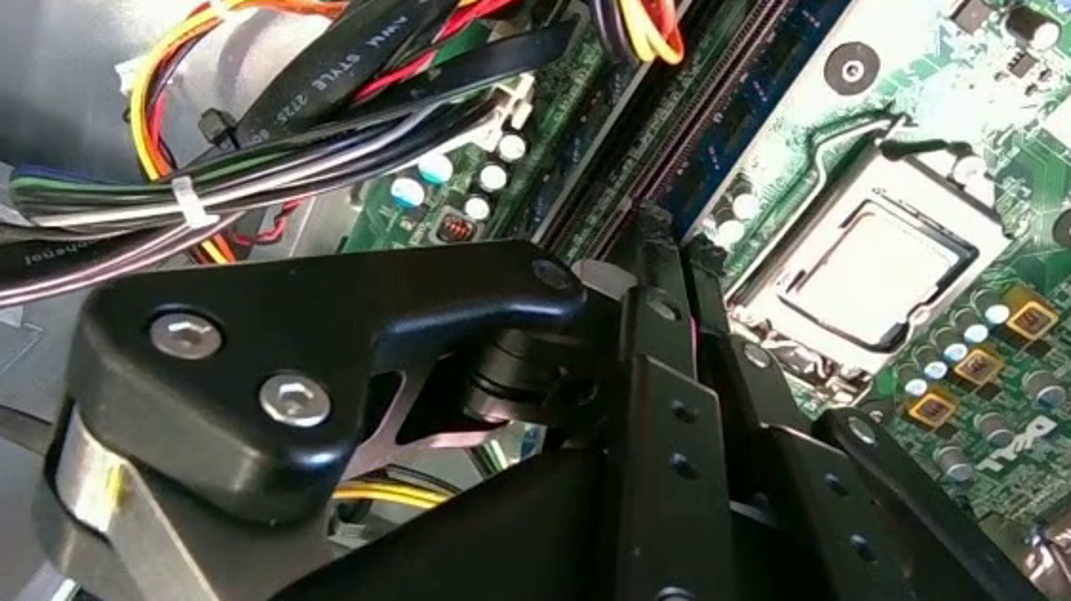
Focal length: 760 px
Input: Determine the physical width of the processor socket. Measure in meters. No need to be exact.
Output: About 0.06 m.
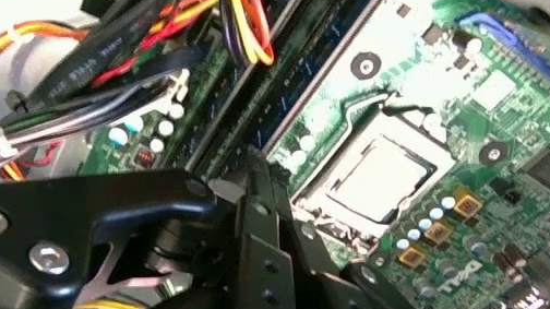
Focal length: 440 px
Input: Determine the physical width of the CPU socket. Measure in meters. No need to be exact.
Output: About 0.05 m.
